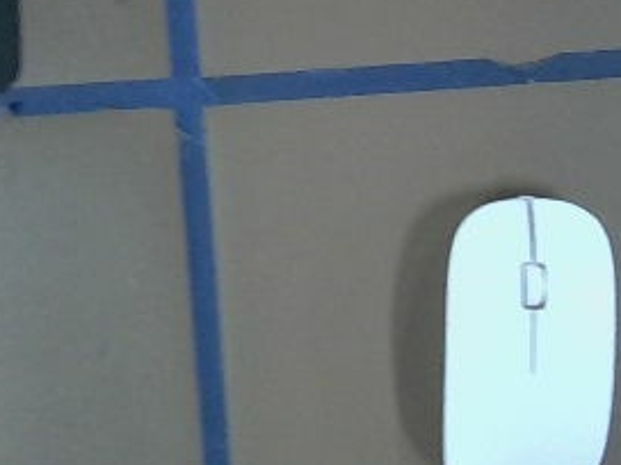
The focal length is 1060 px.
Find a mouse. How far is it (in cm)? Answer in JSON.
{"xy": [530, 263], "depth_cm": 35.7}
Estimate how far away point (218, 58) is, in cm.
35.8
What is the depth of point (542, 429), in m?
0.371
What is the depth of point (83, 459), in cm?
38.7
